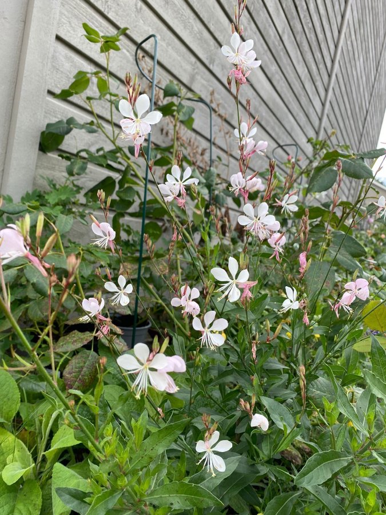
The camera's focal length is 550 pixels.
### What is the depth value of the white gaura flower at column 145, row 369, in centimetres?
34.1 centimetres.

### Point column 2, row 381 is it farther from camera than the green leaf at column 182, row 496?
Yep.

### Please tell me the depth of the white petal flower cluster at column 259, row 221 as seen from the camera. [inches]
19.5 inches.

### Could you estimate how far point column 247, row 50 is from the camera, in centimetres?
52.3 centimetres.

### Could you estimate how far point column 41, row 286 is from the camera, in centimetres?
60.5 centimetres.

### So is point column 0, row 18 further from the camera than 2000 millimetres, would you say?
Nope.

